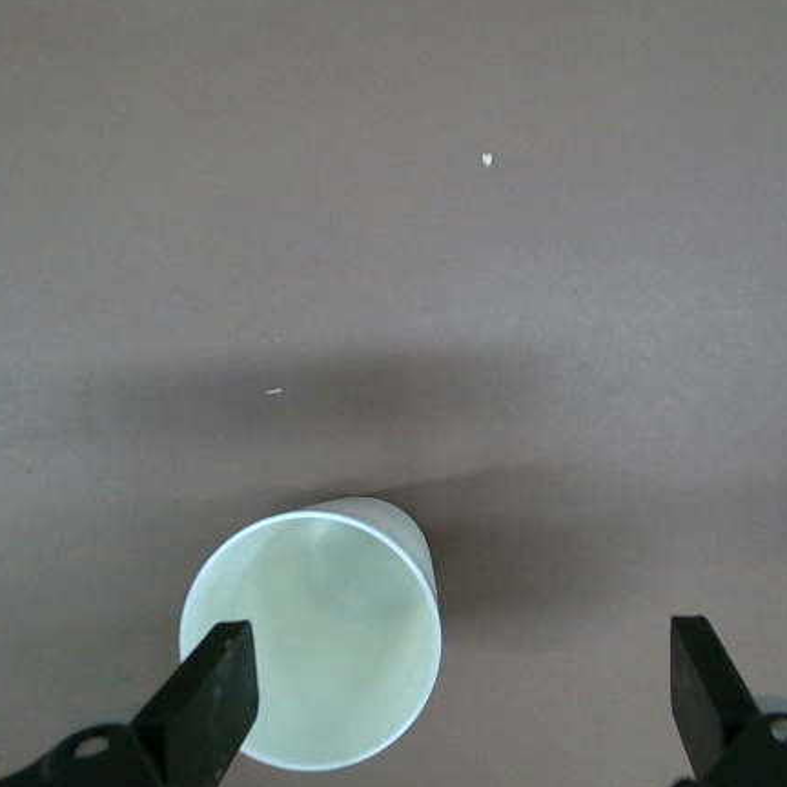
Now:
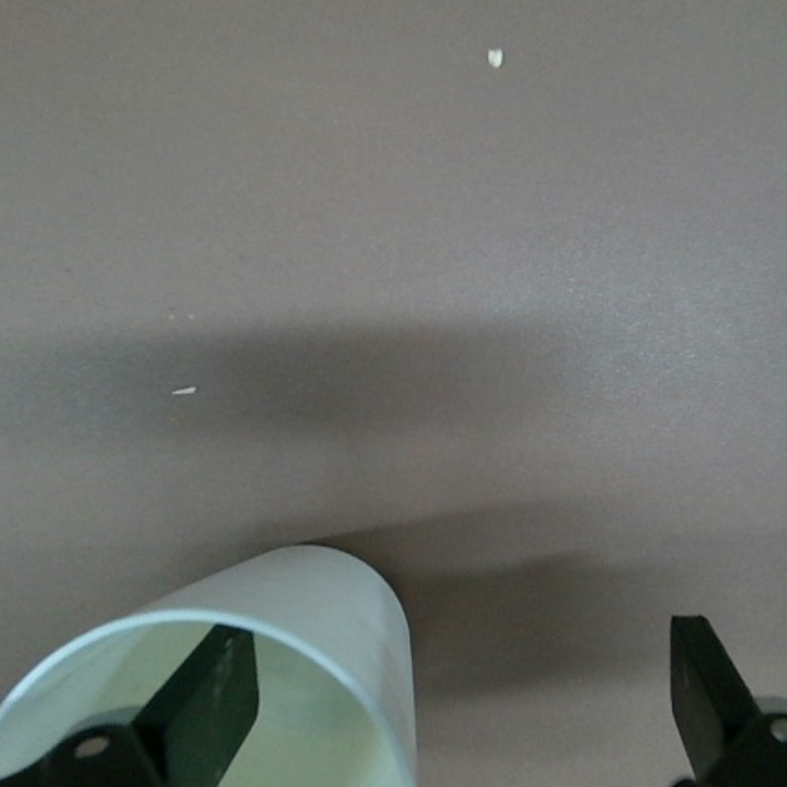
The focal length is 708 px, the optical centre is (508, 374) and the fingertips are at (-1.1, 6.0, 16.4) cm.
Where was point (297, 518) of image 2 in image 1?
[353, 477]
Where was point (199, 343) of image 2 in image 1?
[283, 358]
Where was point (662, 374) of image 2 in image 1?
[605, 377]
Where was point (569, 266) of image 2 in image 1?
[539, 302]
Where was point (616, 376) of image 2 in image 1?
[573, 378]
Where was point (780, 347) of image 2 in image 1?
[688, 357]
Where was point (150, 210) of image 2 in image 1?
[248, 267]
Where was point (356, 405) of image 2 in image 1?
[392, 400]
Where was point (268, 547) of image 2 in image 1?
[334, 496]
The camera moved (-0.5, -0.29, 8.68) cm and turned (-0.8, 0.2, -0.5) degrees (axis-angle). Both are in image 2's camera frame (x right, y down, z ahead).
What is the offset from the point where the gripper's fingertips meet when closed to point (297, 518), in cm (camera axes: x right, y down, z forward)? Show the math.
Match in image 1: (353, 477)
Lens distortion: small
With the camera's turn undone = (353, 477) rotated by (0.8, -0.2, 0.5) degrees = (350, 466)
Parallax in x = 350 - 297 = 53 px
Pixels from centre = 350 - 508 = -158 px
Depth = (focal length * move right - pixels from centre * move ahead) / parallax = (708 * (-0.5) - (-158) * 8.68) / 53 = (-354 - (-1371.44)) / 53 = 1017.44 / 53 = 19.2 cm
Right of the camera = (x - centre x) * depth / focal length = (297 - 508) * 19.2 / 708 = -5.7 cm
Down from the camera = (y - centre y) * depth / focal length = (518 - 374) * 19.2 / 708 = 3.9 cm
Offset = (right, down, depth) - fingertips = (-5.7, 3.9, 19.2) - (-1.1, 6.0, 16.4) = (-4.6, -2.1, 2.8) cm
Between the fingers? no
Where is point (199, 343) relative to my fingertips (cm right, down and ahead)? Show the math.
Match in image 1: (283, 358)
Lens distortion: small
With the camera's turn undone = (283, 358) rotated by (0.8, -0.2, 0.5) degrees = (280, 346)
Parallax in x = 280 - 199 = 81 px
Pixels from centre = 280 - 508 = -228 px
Depth = (focal length * move right - pixels from centre * move ahead) / parallax = (708 * (-0.5) - (-228) * 8.68) / 81 = (-354 - (-1979.04)) / 81 = 1625.04 / 81 = 20.1 cm
Right of the camera = (x - centre x) * depth / focal length = (199 - 508) * 20.1 / 708 = -8.8 cm
Down from the camera = (y - centre y) * depth / focal length = (343 - 374) * 20.1 / 708 = -0.9 cm
Offset = (right, down, depth) - fingertips = (-8.8, -0.9, 20.1) - (-1.1, 6.0, 16.4) = (-7.7, -6.9, 3.7) cm
Between the fingers? no
